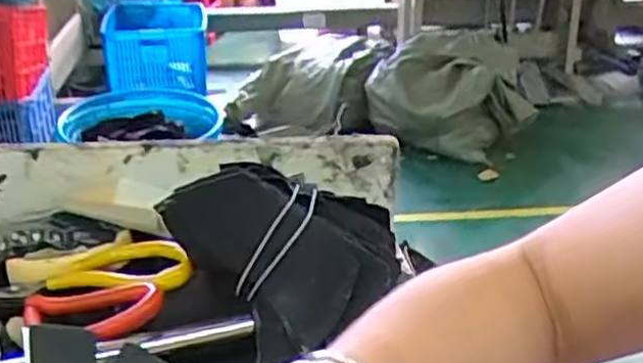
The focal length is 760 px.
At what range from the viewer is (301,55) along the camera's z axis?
106.41 inches

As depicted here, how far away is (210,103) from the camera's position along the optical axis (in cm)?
279.3

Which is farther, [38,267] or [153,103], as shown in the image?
[153,103]

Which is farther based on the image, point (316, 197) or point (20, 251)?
point (20, 251)

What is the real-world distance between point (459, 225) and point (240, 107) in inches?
38.70

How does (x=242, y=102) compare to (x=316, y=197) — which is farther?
(x=242, y=102)

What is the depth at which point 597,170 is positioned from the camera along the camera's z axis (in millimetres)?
2460

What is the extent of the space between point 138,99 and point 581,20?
1561 millimetres

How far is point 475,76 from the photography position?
228.9 cm

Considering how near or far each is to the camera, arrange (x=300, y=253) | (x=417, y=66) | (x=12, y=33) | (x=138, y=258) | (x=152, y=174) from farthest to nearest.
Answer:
(x=12, y=33)
(x=417, y=66)
(x=152, y=174)
(x=138, y=258)
(x=300, y=253)

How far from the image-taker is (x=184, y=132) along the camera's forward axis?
243.6cm

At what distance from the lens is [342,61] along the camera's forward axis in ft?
8.083

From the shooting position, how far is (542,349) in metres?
0.344

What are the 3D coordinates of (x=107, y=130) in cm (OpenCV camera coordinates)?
(-71.6, -17.1, 254.3)

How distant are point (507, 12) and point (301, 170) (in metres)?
2.199

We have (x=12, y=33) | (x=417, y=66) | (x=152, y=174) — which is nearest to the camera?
(x=152, y=174)

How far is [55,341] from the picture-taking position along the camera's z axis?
431mm

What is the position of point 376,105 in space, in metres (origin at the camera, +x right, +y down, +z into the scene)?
(0.175, -0.242, 2.445)

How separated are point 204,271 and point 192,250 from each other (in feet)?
0.057

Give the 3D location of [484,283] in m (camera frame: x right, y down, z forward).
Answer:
(0.074, 0.046, 0.346)

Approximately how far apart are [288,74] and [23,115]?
0.893 meters

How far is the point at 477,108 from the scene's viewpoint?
2.325m

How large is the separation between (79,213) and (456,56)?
6.146ft
